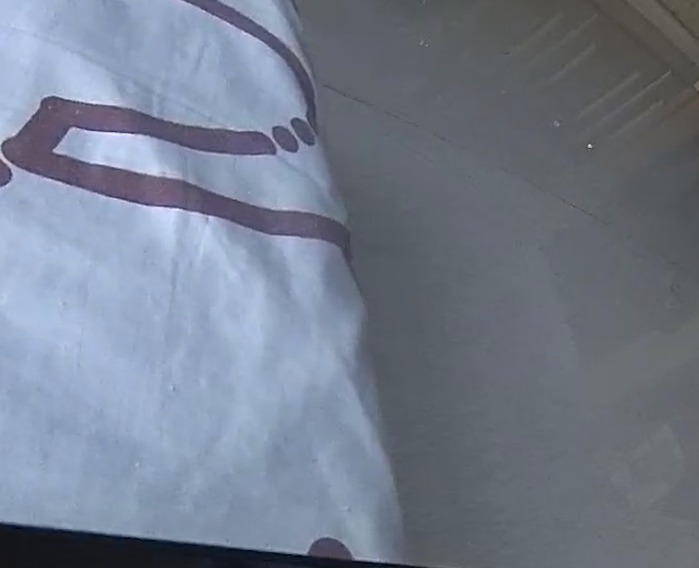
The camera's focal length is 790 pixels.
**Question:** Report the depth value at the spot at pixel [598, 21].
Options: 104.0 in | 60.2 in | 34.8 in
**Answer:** 60.2 in

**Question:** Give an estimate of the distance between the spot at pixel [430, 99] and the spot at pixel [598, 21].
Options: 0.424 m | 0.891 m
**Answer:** 0.891 m

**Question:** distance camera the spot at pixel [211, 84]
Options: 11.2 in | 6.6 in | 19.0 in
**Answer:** 11.2 in

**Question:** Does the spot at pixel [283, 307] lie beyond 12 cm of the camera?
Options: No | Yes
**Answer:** Yes

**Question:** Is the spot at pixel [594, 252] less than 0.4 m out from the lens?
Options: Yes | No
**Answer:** No

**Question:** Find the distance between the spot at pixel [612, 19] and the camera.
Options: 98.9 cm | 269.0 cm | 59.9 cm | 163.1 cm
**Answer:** 163.1 cm

